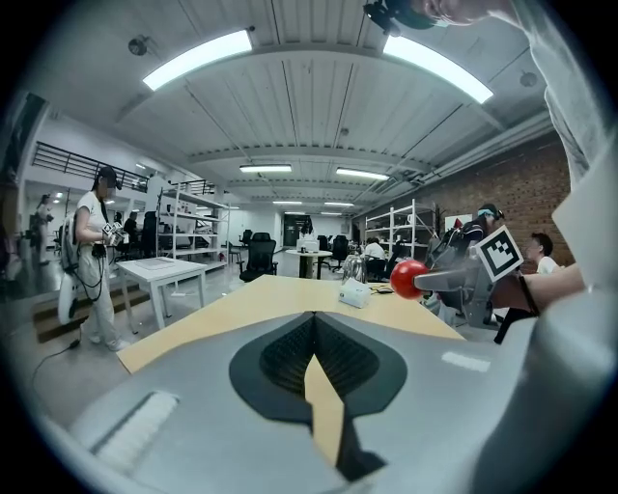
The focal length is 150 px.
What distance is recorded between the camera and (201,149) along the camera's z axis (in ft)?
7.719

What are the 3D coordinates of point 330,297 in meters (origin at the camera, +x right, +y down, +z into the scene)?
(0.110, 0.290, 0.743)

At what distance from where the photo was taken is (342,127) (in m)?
1.958

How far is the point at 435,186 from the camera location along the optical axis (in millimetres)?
2645

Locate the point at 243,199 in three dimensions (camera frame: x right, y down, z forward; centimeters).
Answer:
(-246.7, -164.9, 501.4)

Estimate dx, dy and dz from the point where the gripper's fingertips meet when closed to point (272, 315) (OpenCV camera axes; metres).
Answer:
(-0.157, 0.233, 0.425)

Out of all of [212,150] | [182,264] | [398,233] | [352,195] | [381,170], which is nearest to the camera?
[182,264]

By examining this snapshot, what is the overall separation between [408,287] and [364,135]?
2.789m

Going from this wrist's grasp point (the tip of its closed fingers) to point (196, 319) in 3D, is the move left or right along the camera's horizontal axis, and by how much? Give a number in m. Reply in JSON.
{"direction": "left", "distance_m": 0.416}

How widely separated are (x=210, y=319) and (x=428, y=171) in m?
4.094

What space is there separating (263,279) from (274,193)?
4.621 meters

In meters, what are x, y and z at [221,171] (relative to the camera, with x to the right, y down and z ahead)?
(-2.545, -2.082, 3.553)

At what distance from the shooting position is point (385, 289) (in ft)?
2.666

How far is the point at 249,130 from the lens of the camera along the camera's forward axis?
203.7cm

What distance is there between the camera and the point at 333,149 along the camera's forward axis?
8.334 ft

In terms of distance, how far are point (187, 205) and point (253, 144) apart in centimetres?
190.0

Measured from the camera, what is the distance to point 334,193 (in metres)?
4.922

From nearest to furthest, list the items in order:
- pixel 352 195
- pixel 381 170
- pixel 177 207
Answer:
pixel 177 207 < pixel 381 170 < pixel 352 195

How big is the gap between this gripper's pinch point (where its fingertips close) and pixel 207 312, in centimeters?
59.2

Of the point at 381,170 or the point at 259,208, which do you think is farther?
the point at 259,208

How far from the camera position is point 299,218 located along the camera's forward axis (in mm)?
5444

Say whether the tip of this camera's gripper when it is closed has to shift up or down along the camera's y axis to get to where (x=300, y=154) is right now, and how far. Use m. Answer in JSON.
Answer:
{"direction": "up", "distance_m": 1.773}

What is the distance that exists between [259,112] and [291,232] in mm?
4046

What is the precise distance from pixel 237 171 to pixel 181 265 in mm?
3570

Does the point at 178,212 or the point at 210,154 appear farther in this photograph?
the point at 210,154

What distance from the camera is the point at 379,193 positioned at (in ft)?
14.008

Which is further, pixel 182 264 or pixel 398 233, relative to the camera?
pixel 398 233
